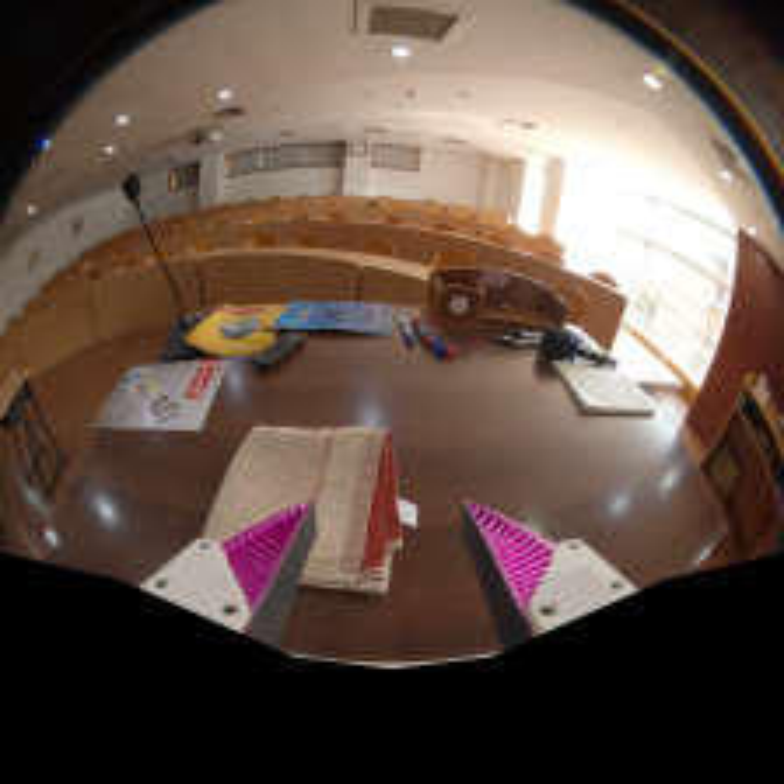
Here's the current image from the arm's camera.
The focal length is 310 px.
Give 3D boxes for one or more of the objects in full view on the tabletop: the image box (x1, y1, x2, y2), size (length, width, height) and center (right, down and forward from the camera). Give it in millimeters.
1. beige folded towel: [203, 427, 402, 595]; [196, 172, 57]; [-90, 114, 299] mm

